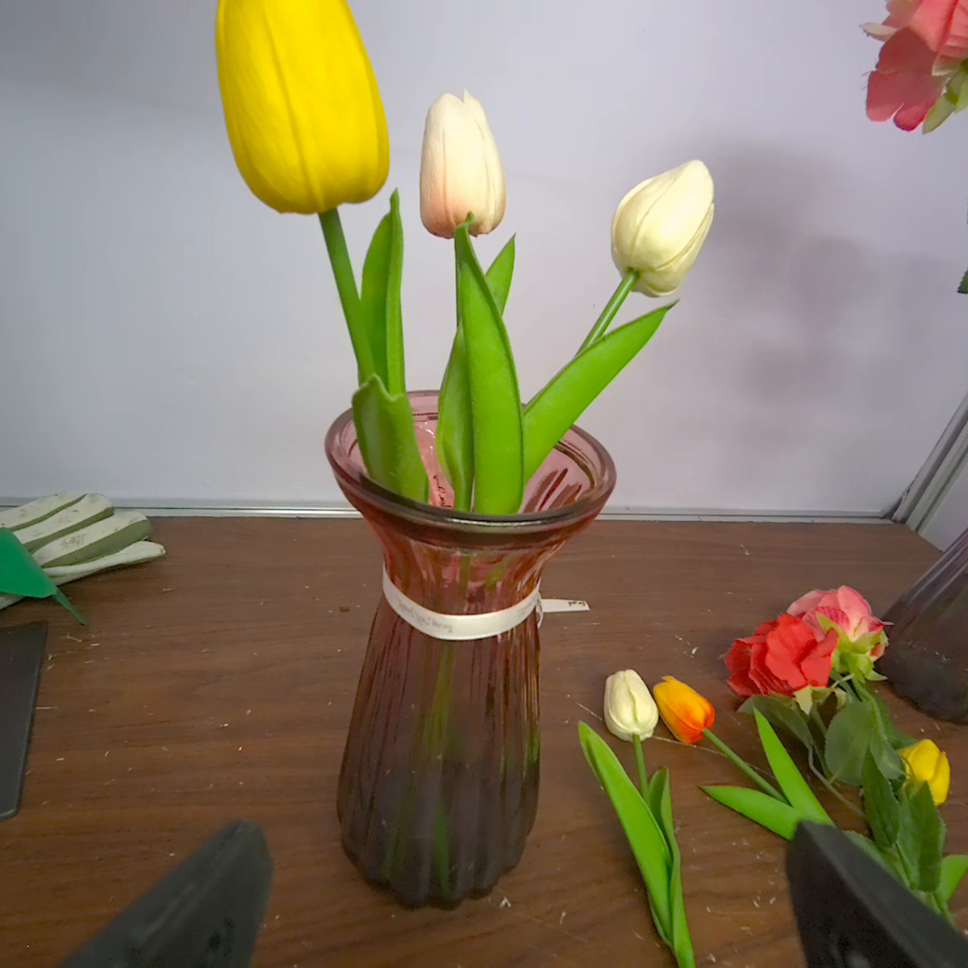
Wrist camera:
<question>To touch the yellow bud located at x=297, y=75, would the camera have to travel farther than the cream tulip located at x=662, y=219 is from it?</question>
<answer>No.</answer>
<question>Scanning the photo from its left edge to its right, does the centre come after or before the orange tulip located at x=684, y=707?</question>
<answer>Before.</answer>
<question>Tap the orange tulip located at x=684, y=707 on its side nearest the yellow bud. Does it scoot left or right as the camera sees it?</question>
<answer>Right.</answer>
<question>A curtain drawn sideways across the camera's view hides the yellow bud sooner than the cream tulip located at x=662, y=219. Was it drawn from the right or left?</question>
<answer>Left.</answer>
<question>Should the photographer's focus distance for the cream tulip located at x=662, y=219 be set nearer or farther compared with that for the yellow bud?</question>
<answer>Farther.</answer>
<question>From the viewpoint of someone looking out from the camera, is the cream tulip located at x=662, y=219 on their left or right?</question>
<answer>Right.</answer>
